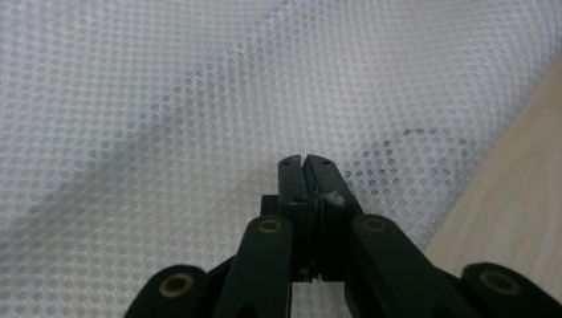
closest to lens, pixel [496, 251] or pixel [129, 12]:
Pixel [496, 251]
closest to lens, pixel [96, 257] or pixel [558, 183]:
Pixel [96, 257]
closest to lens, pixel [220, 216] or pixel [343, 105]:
Pixel [220, 216]
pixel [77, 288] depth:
0.089m
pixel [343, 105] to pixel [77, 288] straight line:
0.122m
